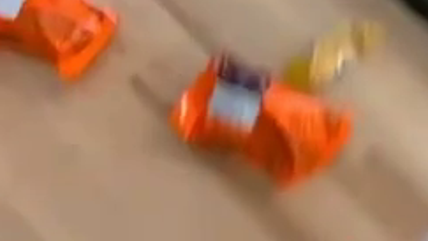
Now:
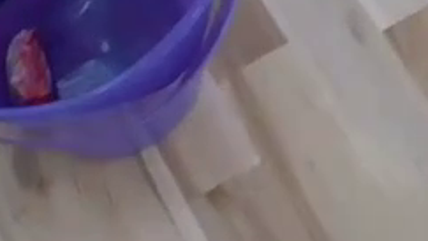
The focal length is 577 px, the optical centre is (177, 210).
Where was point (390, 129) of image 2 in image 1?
out of view
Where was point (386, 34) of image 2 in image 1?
out of view
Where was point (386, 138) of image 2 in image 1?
out of view
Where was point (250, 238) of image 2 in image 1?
out of view
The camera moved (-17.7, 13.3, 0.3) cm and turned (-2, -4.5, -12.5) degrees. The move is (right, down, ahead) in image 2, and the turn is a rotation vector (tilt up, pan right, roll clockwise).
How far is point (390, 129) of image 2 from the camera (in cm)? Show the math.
Match in image 1: out of view, so can't triangulate
Estimated depth ≈ 28.7 cm
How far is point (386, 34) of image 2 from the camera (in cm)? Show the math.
Match in image 1: out of view, so can't triangulate
Estimated depth ≈ 29.6 cm
